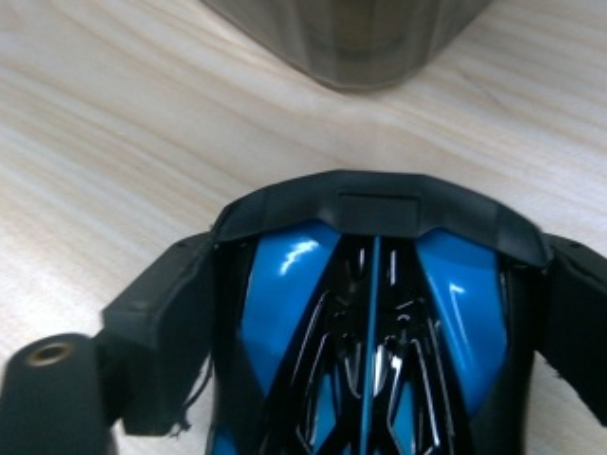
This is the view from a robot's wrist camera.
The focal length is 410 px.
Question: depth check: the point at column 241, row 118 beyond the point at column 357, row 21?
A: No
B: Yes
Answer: B: Yes

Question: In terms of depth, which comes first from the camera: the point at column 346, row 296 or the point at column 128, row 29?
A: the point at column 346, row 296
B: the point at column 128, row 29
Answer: A: the point at column 346, row 296

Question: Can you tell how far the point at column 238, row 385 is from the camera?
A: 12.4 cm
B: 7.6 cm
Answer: B: 7.6 cm

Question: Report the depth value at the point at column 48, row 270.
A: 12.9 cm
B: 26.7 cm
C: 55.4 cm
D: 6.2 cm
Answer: A: 12.9 cm

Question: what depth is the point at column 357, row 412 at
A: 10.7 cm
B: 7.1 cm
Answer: B: 7.1 cm

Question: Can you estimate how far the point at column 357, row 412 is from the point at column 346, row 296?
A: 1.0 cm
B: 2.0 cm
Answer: B: 2.0 cm

